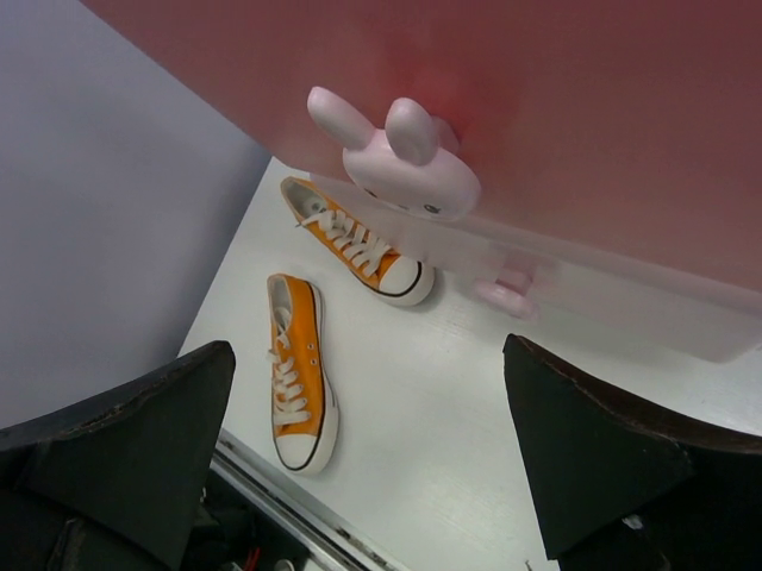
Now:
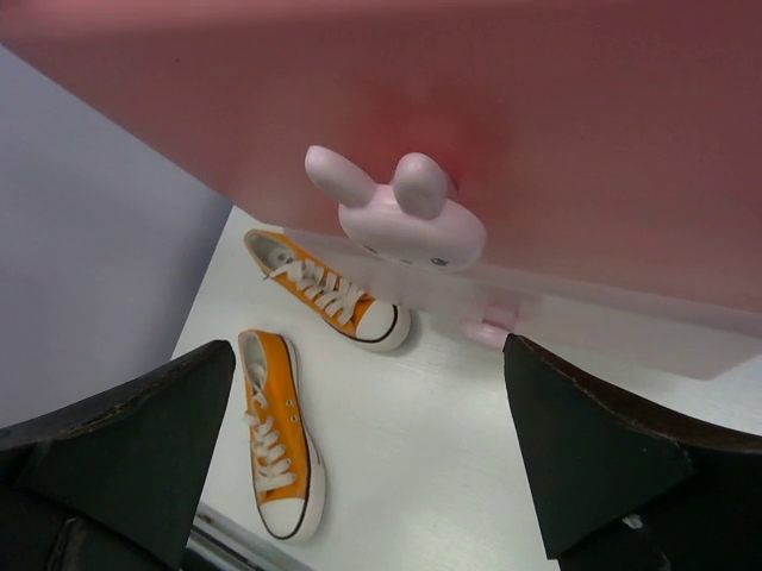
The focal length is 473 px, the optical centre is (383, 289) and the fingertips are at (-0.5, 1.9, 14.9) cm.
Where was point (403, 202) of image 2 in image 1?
[395, 146]
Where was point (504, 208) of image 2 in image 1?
[506, 161]
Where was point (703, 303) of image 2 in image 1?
[705, 280]
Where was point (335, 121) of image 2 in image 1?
[350, 70]
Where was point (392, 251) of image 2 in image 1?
[389, 196]
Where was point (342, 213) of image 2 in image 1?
[345, 156]
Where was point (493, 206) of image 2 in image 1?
[492, 161]
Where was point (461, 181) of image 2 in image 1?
[463, 134]
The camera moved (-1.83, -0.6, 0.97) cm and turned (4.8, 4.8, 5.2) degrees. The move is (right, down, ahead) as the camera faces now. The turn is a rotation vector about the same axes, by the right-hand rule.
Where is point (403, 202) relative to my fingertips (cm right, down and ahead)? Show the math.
Match in image 1: (395, 146)
Lens distortion: small
Without the rotation = (395, 146) rotated by (-4.8, -4.8, -5.2) degrees = (345, 189)
Parallax in x = 345 - 403 = -58 px
Pixels from centre = 345 - 383 = -38 px
Depth = (focal length · move right - pixels from centre · move ahead) / parallax = (473 · (-1.83) - (-38) · 0.97) / (-58) = (-865.59 - (-36.86)) / (-58) = -828.73 / (-58) = 14.3 cm
Right of the camera = (x - centre x) · depth / focal length = (403 - 383) · 14.3 / 473 = 0.6 cm
Down from the camera = (y - centre y) · depth / focal length = (202 - 289) · 14.3 / 473 = -2.6 cm
Offset = (right, down, depth) - fingertips = (0.6, -2.6, 14.3) - (-0.5, 1.9, 14.9) = (1.1, -4.5, -0.6) cm
Between the fingers? no
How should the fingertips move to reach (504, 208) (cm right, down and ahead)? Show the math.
Match in image 1: (506, 161)
Lens distortion: small
Without the rotation = (506, 161) rotated by (-4.8, -4.8, -5.2) degrees = (453, 196)
Parallax in x = 453 - 504 = -51 px
Pixels from centre = 453 - 383 = 70 px
Depth = (focal length · move right - pixels from centre · move ahead) / parallax = (473 · (-1.83) - 70 · 0.97) / (-51) = (-865.59 - 67.9) / (-51) = -933.49 / (-51) = 18.3 cm
Right of the camera = (x - centre x) · depth / focal length = (504 - 383) · 18.3 / 473 = 4.7 cm
Down from the camera = (y - centre y) · depth / focal length = (208 - 289) · 18.3 / 473 = -3.1 cm
Offset = (right, down, depth) - fingertips = (4.7, -3.1, 18.3) - (-0.5, 1.9, 14.9) = (5.2, -5.0, 3.4) cm
Between the fingers? no
